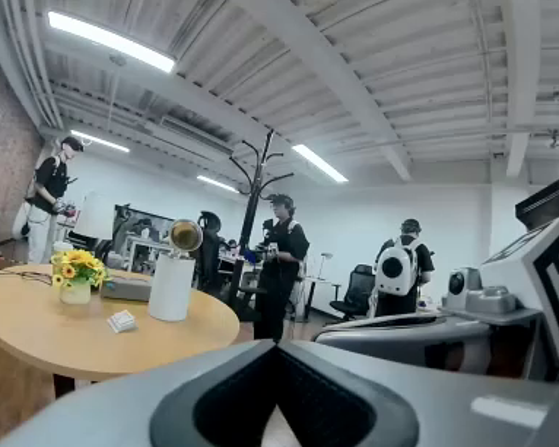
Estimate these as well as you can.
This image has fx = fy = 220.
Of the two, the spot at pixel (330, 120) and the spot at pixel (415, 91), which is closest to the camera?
The spot at pixel (415, 91)
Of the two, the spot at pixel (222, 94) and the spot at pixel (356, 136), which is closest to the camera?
The spot at pixel (222, 94)
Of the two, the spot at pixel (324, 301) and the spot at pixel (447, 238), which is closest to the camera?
The spot at pixel (447, 238)
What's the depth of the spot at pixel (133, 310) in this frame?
64 centimeters
